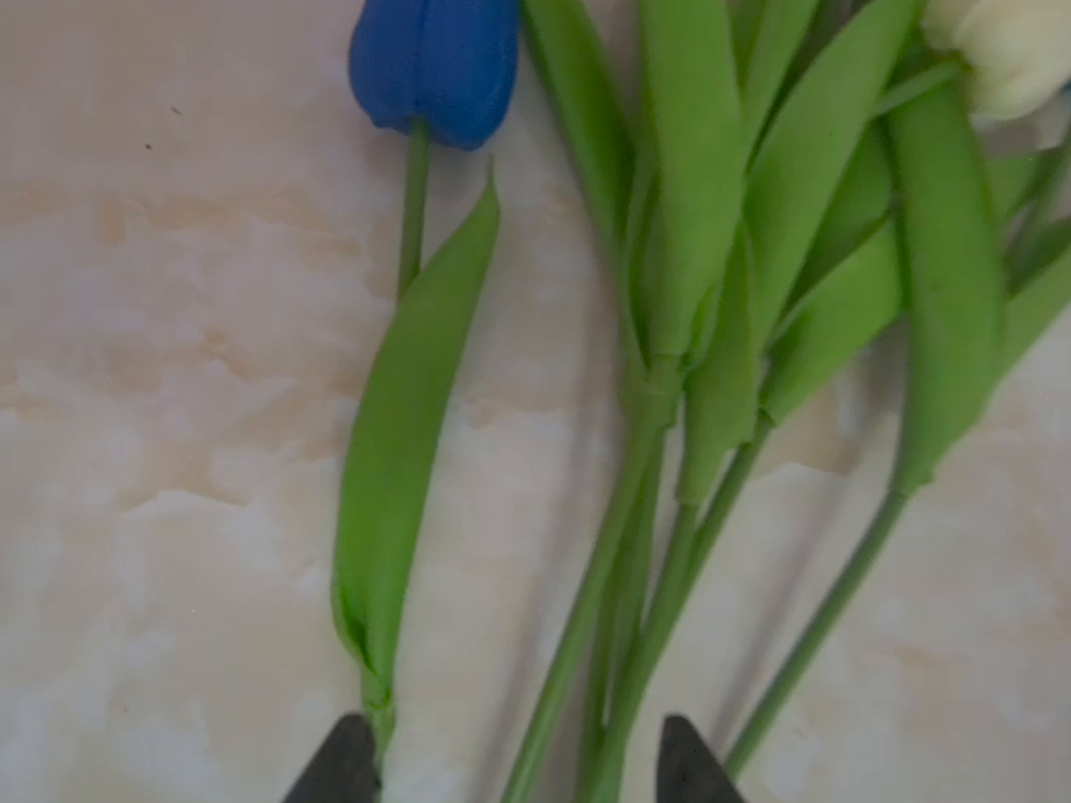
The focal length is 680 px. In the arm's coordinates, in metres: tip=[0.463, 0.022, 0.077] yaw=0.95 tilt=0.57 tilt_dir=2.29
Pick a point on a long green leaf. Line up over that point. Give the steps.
Long green leaf: pixel (408, 388)
Spot straight below the gripper: (458, 624)
Error right in the picture ≈ -0.012 m
Error up in the picture ≈ 0.051 m
Picture right, in the arm's axes = (cos(yaw), sin(yaw)) = (cos(0.95), sin(0.95)) = (0.582, 0.813)
Picture up, in the arm's axes = (-sin(yaw), cos(yaw)) = (-0.813, 0.582)
Move = error right · picture right + error up · picture up = -0.012 · (0.582, 0.813) + 0.051 · (-0.813, 0.582) = (-0.048, 0.020) m
Goal = tip + move = (0.463, 0.022) + (-0.048, 0.020) = (0.415, 0.042) m
Length of the move = √((-0.048)² + 0.020²) = 0.052 m
Lined up already (within 0.02 m)? 0.052 ≥ 0.02, so no
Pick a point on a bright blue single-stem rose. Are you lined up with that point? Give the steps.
Bright blue single-stem rose: pixel (435, 41)
Spot straight below the gripper: (458, 624)
Error right in the picture ≈ -0.007 m
Error up in the picture ≈ 0.115 m
Picture right, in the arm's axes = (cos(yaw), sin(yaw)) = (cos(0.95), sin(0.95)) = (0.582, 0.813)
Picture up, in the arm's axes = (-sin(yaw), cos(yaw)) = (-0.813, 0.582)
Move = error right · picture right + error up · picture up = -0.007 · (0.582, 0.813) + 0.115 · (-0.813, 0.582) = (-0.098, 0.061) m
Goal = tip + move = (0.463, 0.022) + (-0.098, 0.061) = (0.365, 0.083) m
Length of the move = √((-0.098)² + 0.061²) = 0.115 m
Lined up (within 0.02 m)? 0.115 ≥ 0.02, so no
